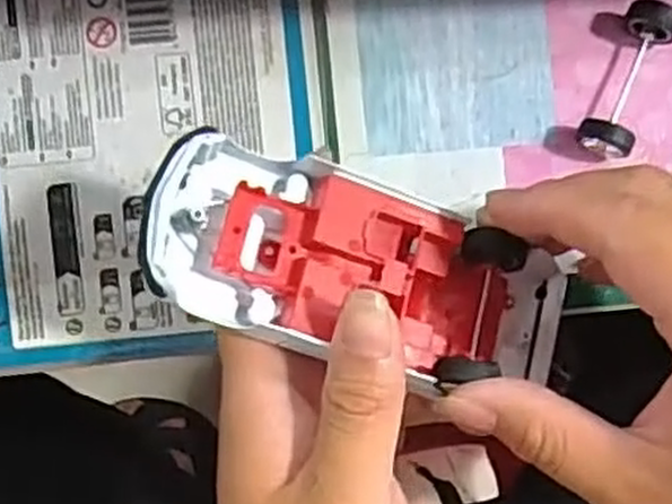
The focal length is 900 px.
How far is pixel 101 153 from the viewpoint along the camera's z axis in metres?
0.333

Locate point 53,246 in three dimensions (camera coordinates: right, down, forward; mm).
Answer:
(-102, -1, 331)

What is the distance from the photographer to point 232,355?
26.3cm

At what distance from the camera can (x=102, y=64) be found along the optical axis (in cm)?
33.6

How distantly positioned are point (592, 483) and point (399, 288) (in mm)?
77

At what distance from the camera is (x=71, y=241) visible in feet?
1.088

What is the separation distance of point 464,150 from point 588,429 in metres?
0.130

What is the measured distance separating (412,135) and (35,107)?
0.137m

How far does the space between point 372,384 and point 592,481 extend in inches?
2.58

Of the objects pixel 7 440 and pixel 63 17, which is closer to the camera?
pixel 63 17

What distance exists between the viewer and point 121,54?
0.336m

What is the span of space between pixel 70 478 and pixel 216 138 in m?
0.285

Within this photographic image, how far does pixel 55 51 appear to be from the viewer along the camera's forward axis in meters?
0.337

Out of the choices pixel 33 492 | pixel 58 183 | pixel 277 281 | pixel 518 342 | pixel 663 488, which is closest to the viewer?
pixel 663 488

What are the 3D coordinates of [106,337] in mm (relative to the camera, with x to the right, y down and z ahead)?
(-84, 32, 331)

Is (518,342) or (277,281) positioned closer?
(277,281)

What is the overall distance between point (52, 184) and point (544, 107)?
0.597 ft

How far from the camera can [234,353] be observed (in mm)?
263

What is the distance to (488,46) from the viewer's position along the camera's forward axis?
33.7cm

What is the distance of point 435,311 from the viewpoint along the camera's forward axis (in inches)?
11.07

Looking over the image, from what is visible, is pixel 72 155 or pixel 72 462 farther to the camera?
pixel 72 462

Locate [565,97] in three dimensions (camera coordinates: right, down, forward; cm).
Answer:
(8.4, -5.6, 33.5)

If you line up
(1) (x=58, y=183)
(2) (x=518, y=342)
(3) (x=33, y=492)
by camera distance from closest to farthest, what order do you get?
(2) (x=518, y=342), (1) (x=58, y=183), (3) (x=33, y=492)
